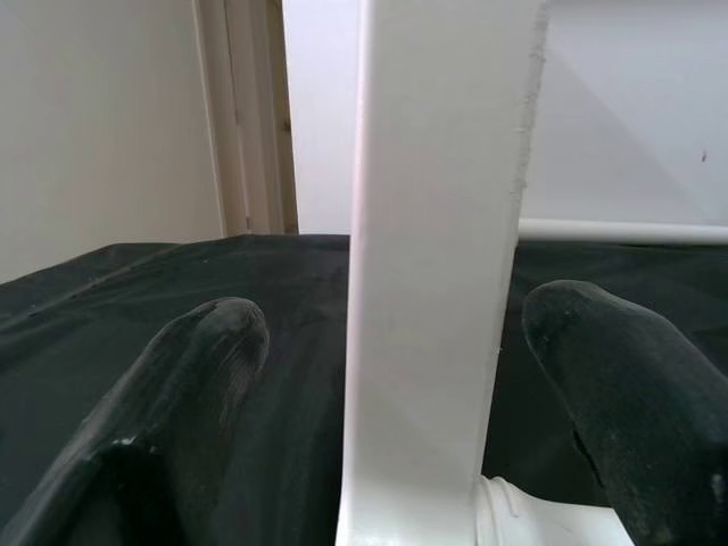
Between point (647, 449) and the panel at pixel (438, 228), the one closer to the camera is point (647, 449).
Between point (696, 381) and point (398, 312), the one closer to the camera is point (696, 381).
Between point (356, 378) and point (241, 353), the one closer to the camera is point (241, 353).
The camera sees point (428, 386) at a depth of 11 cm.
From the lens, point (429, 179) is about 9 cm away.
